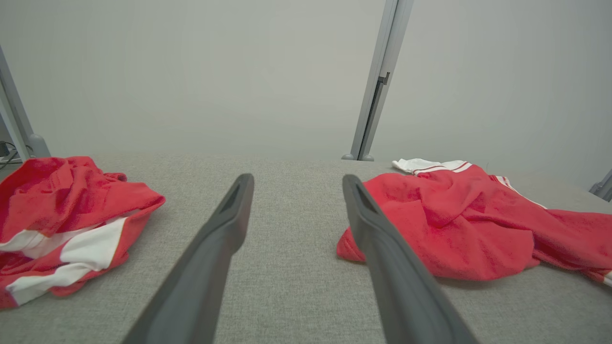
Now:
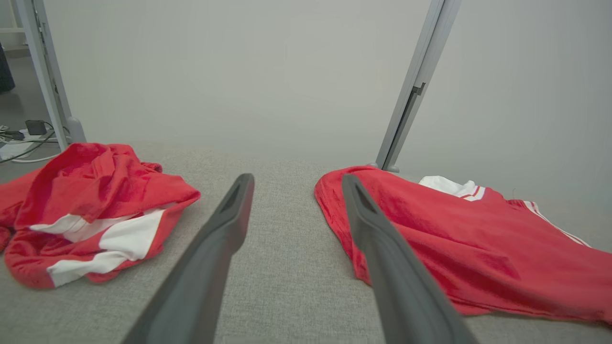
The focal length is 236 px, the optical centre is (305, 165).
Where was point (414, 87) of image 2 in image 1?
[379, 77]
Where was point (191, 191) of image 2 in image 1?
[154, 196]
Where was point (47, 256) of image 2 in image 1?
[7, 275]
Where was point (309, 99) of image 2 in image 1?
[278, 97]
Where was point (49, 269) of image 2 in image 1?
[8, 287]
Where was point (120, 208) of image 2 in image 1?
[80, 219]
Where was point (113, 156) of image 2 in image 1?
[71, 169]
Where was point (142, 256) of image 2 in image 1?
[106, 265]
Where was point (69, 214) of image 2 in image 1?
[24, 230]
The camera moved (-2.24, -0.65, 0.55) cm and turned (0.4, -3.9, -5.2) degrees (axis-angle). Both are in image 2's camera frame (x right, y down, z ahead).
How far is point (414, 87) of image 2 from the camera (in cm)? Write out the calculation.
Same point in image 1: (379, 77)
Lens distortion: small
Corrected for the turn = (379, 77) rotated by (-0.4, 3.9, 5.2) degrees = (405, 85)
Shift in x = 405 - 414 = -9 px, too small to triangulate
Depth ≈ 64.9 cm
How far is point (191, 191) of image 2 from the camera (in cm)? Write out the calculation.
Same point in image 1: (154, 196)
Lens distortion: small
Corrected for the turn = (154, 196) rotated by (-0.4, 3.9, 5.2) degrees = (173, 184)
Shift in x = 173 - 191 = -18 px
Pixels from centre = 173 - 305 = -132 px
Depth = (focal length * move right - pixels from centre * move ahead) / shift = (236 * (-2.24) - (-132) * 0.55) / (-18) = (-528.64 - (-72.6)) / (-18) = -456.04 / (-18) = 25.3 cm
